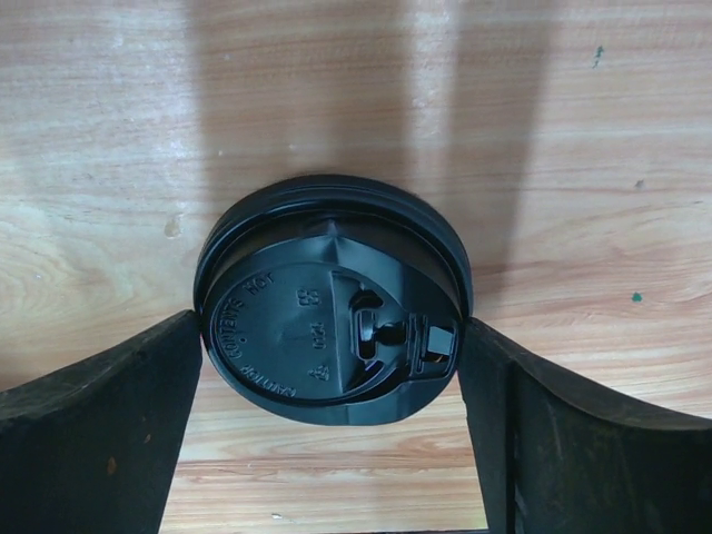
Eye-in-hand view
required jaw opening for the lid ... 3.2 in
